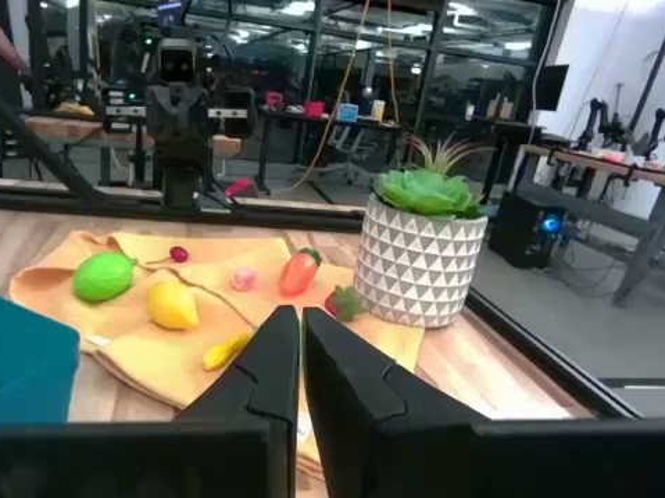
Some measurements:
**Question:** Camera-to-green textured ball range in inches? Digits only.
**Answer:** 17.8

**Question:** How wide does the green textured ball measure in inches? Digits only.
**Answer:** 2.2

**Question:** What's the camera depth reading for the orange carrot in inches? Digits only.
**Answer:** 21.0

